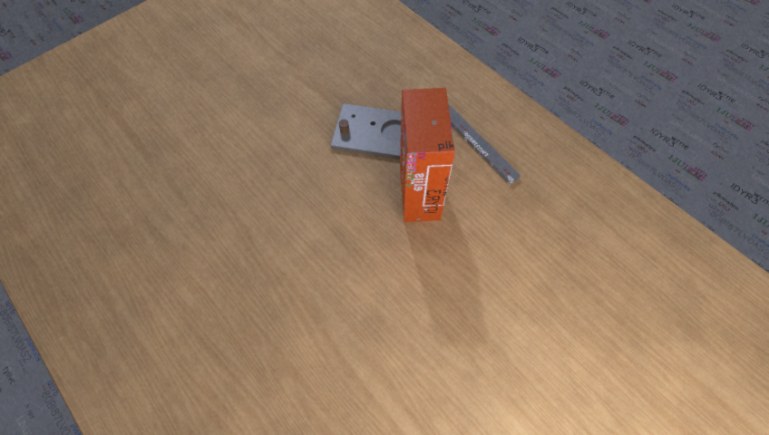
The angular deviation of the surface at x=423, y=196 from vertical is 0°.
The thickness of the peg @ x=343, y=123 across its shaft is 1.2cm.
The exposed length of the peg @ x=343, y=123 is 1.5cm.
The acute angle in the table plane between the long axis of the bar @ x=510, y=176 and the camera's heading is 34°.
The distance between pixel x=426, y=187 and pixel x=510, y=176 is 13.7cm.
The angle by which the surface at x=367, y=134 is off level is 0°.
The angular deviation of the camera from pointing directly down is 27°.
